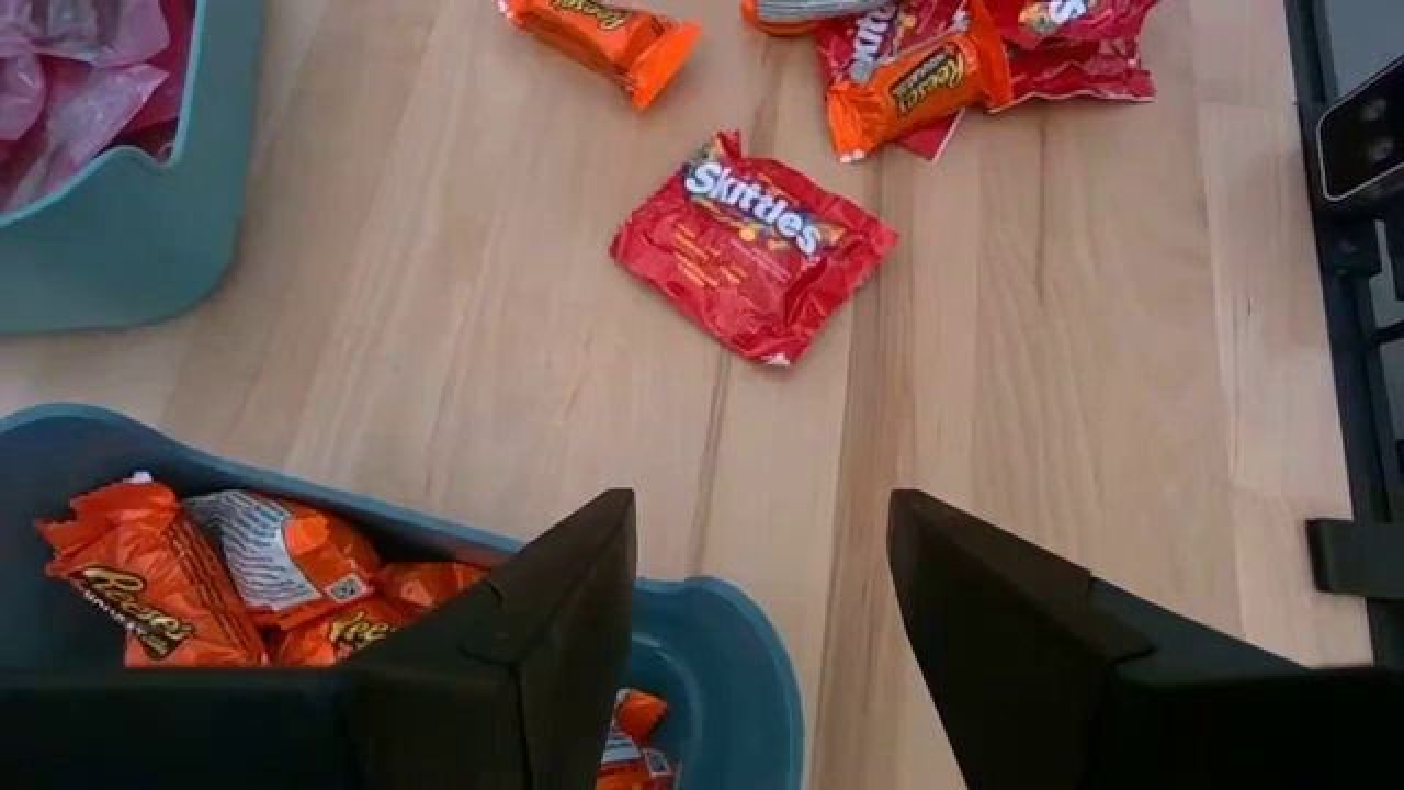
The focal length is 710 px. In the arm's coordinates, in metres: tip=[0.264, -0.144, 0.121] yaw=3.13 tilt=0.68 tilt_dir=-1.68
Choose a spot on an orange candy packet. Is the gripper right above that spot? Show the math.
Orange candy packet: pixel (139, 560)
Going straight down, the gripper lands at: (711, 586)
Error right in the image: about -0.155 m
Error up in the image: about 0.003 m
Image right, in the arm's axes = (cos(yaw), sin(yaw)) = (cos(3.13), sin(3.13)) = (-1.000, 0.012)
Image up, in the arm's axes = (-sin(yaw), cos(yaw)) = (-0.012, -1.000)
Move = error right * image right + error up * image up = -0.155 * (-1.000, 0.012) + 0.003 * (-0.012, -1.000) = (0.155, -0.005) m
New position = tip + move = (0.264, -0.144) + (0.155, -0.005) = (0.419, -0.149) m
Distance to move = sqrt(0.155^2 + (-0.005)^2) = 0.155 m
Lined up (within 0.02 m)? 0.155 >= 0.02, so no
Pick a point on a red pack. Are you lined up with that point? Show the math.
Red pack: pixel (749, 242)
Going straight down, the gripper lands at: (711, 586)
Error right in the image: about 0.014 m
Error up in the image: about 0.123 m
Image right, in the arm's axes = (cos(yaw), sin(yaw)) = (cos(3.13), sin(3.13)) = (-1.000, 0.012)
Image up, in the arm's axes = (-sin(yaw), cos(yaw)) = (-0.012, -1.000)
Move = error right * image right + error up * image up = 0.014 * (-1.000, 0.012) + 0.123 * (-0.012, -1.000) = (-0.015, -0.123) m
New position = tip + move = (0.264, -0.144) + (-0.015, -0.123) = (0.249, -0.267) m
Distance to move = sqrt((-0.015)^2 + (-0.123)^2) = 0.124 m
Lined up (within 0.02 m)? 0.124 >= 0.02, so no
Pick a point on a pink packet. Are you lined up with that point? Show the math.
Pink packet: pixel (99, 97)
Going straight down, the gripper lands at: (711, 586)
Error right in the image: about -0.218 m
Error up in the image: about 0.164 m
Image right, in the arm's axes = (cos(yaw), sin(yaw)) = (cos(3.13), sin(3.13)) = (-1.000, 0.012)
Image up, in the arm's axes = (-sin(yaw), cos(yaw)) = (-0.012, -1.000)
Move = error right * image right + error up * image up = -0.218 * (-1.000, 0.012) + 0.164 * (-0.012, -1.000) = (0.216, -0.167) m
New position = tip + move = (0.264, -0.144) + (0.216, -0.167) = (0.480, -0.311) m
Distance to move = sqrt(0.216^2 + (-0.167)^2) = 0.273 m
Lined up (within 0.02 m)? 0.273 >= 0.02, so no
